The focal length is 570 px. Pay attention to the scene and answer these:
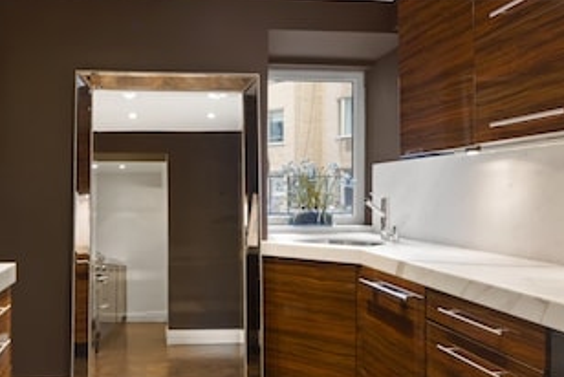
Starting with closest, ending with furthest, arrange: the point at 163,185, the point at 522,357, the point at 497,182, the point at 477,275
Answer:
the point at 522,357 → the point at 477,275 → the point at 497,182 → the point at 163,185

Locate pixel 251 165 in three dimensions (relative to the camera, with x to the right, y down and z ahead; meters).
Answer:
(-0.20, -0.14, 3.44)

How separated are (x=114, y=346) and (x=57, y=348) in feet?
1.14

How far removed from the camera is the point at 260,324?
3.31 meters

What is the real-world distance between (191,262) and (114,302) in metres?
0.54

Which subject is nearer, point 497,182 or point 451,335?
point 451,335

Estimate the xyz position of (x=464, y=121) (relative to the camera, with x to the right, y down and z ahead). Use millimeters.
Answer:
(730, -273, 2507)

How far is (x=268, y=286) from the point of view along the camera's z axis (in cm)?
334

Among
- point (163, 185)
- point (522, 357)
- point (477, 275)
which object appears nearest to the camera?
point (522, 357)

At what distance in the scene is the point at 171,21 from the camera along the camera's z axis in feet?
11.0

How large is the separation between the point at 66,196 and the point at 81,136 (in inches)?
14.6

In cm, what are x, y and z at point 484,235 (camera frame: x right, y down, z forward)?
(98, 24, 303)

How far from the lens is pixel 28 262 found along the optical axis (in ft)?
10.3

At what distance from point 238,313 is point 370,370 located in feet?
3.07

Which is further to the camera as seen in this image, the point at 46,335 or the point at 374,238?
the point at 374,238

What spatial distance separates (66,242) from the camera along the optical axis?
320 cm

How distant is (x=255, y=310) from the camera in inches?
131

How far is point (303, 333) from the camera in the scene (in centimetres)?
321

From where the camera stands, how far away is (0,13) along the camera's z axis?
3.14m

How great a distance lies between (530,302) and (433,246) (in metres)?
1.63

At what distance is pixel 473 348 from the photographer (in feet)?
6.52

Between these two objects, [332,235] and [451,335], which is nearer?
[451,335]

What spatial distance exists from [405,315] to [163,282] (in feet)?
5.47
